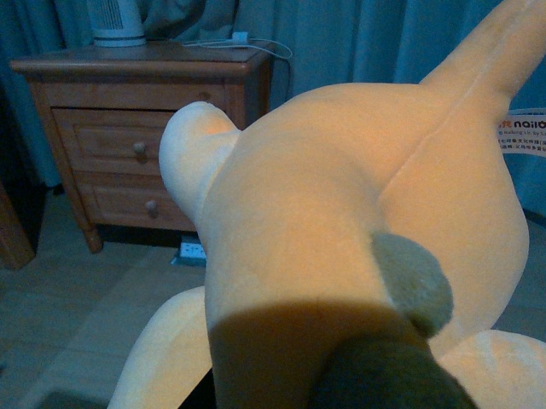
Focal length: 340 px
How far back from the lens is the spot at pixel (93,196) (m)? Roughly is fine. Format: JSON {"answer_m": 0.87}
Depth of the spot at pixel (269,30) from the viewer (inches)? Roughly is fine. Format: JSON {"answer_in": 37}
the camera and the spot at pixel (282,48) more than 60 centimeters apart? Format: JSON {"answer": true}
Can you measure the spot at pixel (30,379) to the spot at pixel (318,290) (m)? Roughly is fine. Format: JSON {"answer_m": 0.81}
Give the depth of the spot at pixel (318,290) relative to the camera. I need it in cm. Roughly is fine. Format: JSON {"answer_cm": 7}
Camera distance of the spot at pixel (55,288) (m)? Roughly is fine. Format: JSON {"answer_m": 0.83}
